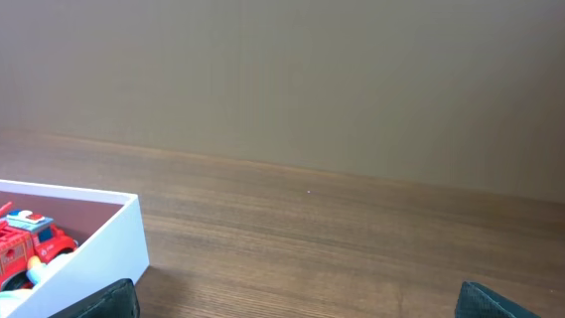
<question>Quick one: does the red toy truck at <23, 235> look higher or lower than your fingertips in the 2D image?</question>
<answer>higher</answer>
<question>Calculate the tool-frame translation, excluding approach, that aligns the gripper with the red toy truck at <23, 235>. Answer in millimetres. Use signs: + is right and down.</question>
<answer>[-250, 95]</answer>
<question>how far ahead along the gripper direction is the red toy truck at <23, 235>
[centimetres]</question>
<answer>16.7</answer>
